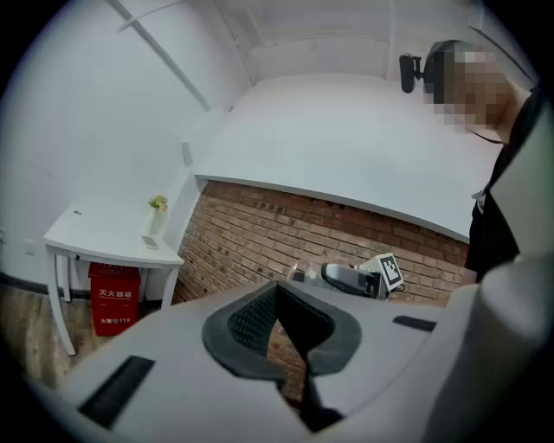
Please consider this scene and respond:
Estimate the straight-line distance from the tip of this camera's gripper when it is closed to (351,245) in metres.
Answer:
0.690

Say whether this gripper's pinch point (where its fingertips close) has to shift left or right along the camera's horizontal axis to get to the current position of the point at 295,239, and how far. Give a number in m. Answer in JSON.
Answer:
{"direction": "right", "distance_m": 0.105}

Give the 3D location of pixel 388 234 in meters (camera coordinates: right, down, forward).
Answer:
(0.627, 0.081, 0.603)

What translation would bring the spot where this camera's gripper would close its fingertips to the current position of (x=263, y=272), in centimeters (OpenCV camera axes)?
(-8.8, 26.5, 66.2)

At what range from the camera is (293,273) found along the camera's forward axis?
254 mm

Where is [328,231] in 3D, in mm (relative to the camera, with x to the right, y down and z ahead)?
(298, 62, 721)

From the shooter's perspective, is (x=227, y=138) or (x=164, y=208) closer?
(x=164, y=208)

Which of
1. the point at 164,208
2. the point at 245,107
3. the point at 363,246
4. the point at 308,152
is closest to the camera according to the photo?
the point at 363,246

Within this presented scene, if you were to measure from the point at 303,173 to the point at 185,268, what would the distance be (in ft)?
3.961

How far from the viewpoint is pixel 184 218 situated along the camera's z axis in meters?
1.093

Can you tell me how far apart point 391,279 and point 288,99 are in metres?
1.532

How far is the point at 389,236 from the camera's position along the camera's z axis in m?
0.597

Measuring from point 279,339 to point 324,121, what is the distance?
57.87 inches

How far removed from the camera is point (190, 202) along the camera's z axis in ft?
3.633

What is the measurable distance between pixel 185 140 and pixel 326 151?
1.185 meters

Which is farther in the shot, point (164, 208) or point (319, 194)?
point (164, 208)

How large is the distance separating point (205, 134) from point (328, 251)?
1.425 metres

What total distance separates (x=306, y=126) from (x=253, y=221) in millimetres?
787

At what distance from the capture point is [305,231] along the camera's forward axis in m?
0.764

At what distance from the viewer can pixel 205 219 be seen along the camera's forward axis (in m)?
1.051

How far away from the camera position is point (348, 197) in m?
0.602

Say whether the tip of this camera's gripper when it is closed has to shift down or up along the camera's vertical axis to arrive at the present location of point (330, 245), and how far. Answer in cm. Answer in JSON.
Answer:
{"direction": "down", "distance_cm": 8.6}

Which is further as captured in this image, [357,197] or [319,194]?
[319,194]

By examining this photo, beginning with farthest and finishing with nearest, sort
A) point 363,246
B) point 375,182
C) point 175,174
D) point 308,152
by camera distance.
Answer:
point 175,174
point 308,152
point 363,246
point 375,182

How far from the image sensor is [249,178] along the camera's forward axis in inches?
32.40

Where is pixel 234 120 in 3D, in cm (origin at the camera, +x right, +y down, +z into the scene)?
(-44.3, -104.6, 113.5)

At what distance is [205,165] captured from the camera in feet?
3.394
